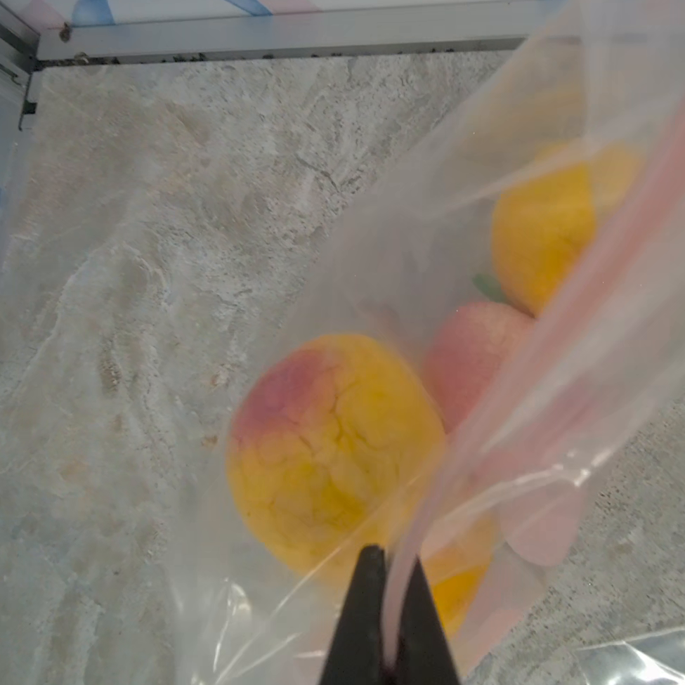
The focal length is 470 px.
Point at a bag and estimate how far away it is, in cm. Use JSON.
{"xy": [355, 445], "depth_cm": 13.9}
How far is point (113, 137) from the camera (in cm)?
27.8
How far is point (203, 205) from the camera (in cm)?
25.7
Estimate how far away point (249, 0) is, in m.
0.276
